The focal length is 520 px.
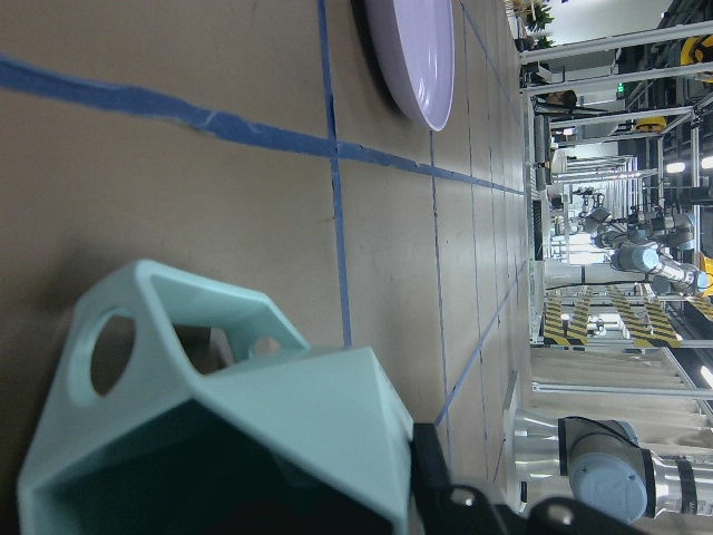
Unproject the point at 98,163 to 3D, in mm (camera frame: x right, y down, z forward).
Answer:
(-70, -29, 139)

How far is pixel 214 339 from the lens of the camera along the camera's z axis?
18.2cm

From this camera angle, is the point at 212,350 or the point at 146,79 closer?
the point at 146,79

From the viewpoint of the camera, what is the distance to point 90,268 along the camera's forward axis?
0.443 ft

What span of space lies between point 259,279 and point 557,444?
1.015 metres

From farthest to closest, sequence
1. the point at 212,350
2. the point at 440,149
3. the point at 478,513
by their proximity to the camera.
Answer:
the point at 440,149 → the point at 212,350 → the point at 478,513

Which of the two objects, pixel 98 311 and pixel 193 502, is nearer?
pixel 98 311

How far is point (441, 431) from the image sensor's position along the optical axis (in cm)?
50.8

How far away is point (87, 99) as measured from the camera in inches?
5.36

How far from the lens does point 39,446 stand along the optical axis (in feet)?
0.367

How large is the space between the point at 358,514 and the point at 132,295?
0.231 feet

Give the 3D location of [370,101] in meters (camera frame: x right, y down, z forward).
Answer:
(0.007, -0.112, 0.345)

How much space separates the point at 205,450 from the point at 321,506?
0.068 m

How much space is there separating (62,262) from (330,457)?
0.081 m

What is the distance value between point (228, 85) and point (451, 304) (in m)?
0.425

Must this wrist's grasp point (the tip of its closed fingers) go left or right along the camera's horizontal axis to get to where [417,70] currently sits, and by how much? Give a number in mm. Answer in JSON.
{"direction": "right", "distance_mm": 37}

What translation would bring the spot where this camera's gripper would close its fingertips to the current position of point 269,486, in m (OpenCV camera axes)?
(-0.043, 0.015, 0.012)

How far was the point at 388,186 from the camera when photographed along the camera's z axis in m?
0.377

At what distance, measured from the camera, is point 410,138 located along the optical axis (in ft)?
1.436

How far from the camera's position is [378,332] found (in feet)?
1.133

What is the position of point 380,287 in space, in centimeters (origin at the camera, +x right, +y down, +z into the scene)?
(1.4, 1.2, 35.3)

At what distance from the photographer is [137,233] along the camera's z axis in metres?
0.151

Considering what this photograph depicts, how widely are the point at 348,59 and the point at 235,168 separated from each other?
0.487 ft

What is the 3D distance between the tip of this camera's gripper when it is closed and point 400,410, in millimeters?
15

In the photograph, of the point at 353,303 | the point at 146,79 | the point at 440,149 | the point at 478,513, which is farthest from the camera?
the point at 440,149

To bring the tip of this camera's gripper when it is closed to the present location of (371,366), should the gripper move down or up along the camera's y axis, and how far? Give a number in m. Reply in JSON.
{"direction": "up", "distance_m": 0.026}

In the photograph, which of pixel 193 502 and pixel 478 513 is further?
pixel 193 502
